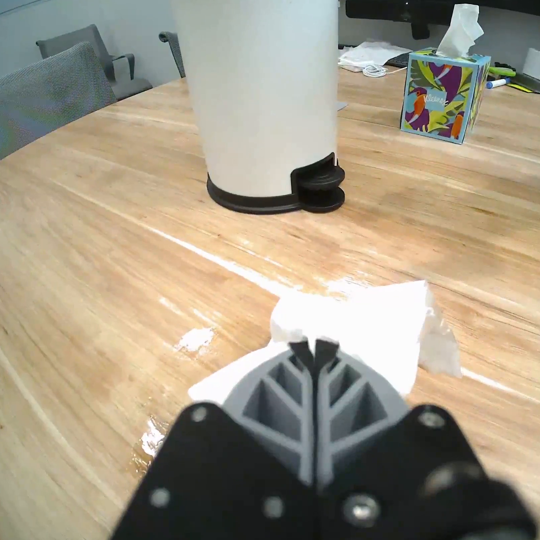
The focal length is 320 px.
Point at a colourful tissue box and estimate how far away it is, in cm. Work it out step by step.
Position in the image: (443, 96)
Edges: (435, 139), (449, 57)
Span in pixels = sqrt((449 - 435)^2 + (139 - 57)^2) = 83 px
Real span: about 13.0 cm
Depth = focal length * real span / span in pixels = 320 * 13.0 / 83 = 50.1 cm
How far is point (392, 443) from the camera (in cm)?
6.5
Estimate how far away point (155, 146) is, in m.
0.548
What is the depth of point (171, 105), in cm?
74.3
